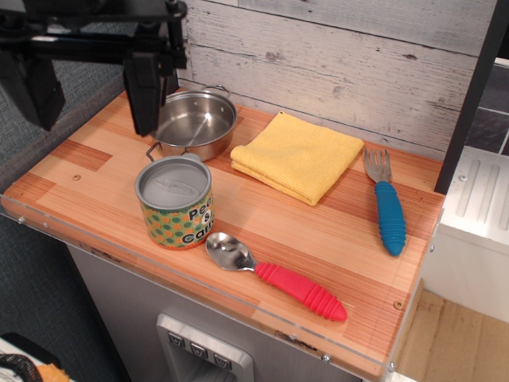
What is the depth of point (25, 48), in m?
0.219
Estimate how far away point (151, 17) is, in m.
0.200
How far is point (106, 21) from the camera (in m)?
0.200
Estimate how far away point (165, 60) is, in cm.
21.9
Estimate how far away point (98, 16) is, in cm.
19.8
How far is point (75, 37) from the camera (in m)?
0.219
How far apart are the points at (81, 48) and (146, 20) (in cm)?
3.7
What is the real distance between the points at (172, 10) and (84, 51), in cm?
4.7
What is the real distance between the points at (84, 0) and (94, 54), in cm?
3.0
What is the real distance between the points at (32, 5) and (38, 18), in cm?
0.5
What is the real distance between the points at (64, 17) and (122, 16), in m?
0.023
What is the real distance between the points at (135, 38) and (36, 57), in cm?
4.8
